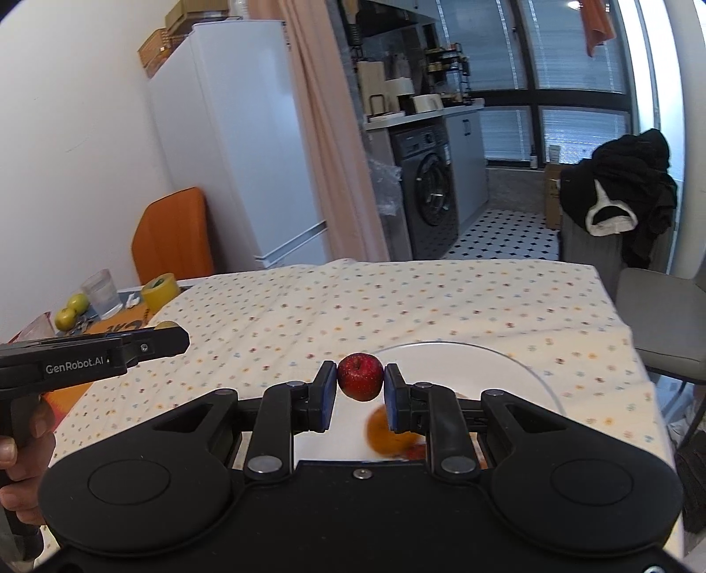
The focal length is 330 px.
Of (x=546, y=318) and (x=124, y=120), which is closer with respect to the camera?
(x=546, y=318)

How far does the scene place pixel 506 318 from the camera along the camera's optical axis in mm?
341

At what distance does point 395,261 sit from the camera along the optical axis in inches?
67.20

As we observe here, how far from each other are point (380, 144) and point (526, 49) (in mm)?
1616

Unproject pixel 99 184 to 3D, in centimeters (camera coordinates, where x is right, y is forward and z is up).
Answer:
(-107.2, 96.5, 43.7)

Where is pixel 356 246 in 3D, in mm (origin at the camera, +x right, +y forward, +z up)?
(-26, 1335, 185)

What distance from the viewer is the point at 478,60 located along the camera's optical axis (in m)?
2.048

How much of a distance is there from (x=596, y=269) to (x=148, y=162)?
5.896 feet

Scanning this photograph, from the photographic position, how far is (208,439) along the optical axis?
62 millimetres

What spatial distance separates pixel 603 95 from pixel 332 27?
1.965 m

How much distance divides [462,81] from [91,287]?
2.700 meters

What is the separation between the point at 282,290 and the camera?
1.674ft

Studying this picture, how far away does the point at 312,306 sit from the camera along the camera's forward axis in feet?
1.488

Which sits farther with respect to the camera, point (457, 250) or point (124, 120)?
point (457, 250)

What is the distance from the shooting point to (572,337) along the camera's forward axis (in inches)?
10.96

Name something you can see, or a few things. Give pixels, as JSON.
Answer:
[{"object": "orange fruit", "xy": [386, 434]}]

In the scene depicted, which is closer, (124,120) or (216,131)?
(216,131)

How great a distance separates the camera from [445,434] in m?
0.069
